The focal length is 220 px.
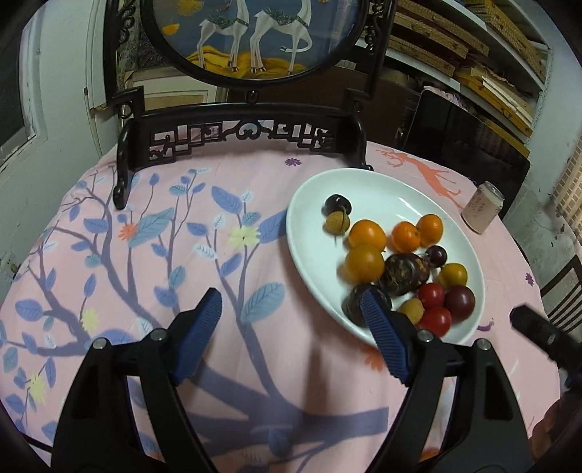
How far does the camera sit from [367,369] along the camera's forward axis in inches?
5.96

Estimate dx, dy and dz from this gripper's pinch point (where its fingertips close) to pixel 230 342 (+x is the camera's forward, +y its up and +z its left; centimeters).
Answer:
(2.1, -5.1, 4.6)

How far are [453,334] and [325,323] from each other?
0.132 metres

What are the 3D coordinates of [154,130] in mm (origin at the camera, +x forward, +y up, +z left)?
(247, 140, 190)

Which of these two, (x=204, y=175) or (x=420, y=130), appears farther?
(x=420, y=130)

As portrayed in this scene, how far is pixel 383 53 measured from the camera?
0.252 meters

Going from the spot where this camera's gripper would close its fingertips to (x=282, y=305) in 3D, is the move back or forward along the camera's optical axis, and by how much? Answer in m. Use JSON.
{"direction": "forward", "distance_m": 0.050}

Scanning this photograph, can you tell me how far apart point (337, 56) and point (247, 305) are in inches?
13.72

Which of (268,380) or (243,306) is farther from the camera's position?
(243,306)

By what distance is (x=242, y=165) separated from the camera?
1.040 ft

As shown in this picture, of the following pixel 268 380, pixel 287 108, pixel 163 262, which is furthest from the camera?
pixel 287 108

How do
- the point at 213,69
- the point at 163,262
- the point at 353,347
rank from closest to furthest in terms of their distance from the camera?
the point at 353,347, the point at 163,262, the point at 213,69

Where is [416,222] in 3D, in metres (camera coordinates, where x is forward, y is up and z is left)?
(0.287, 0.013, -0.181)

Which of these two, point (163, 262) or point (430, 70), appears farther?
point (430, 70)

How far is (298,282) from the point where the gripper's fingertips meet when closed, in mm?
69

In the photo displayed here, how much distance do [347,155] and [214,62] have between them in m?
0.275

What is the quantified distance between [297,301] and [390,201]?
0.210 m

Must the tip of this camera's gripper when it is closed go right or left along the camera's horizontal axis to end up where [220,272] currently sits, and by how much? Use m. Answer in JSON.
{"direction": "left", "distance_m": 0.063}

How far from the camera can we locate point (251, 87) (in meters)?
0.253

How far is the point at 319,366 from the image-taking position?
0.150 meters

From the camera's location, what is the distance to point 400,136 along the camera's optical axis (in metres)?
0.957

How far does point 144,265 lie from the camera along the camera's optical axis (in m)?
0.181

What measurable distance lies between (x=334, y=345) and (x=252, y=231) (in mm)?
139

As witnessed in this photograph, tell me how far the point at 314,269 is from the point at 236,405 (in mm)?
134

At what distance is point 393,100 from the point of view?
2.769ft

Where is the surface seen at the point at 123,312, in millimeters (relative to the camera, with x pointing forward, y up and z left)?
(145, -72, 146)

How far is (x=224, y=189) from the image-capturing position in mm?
270
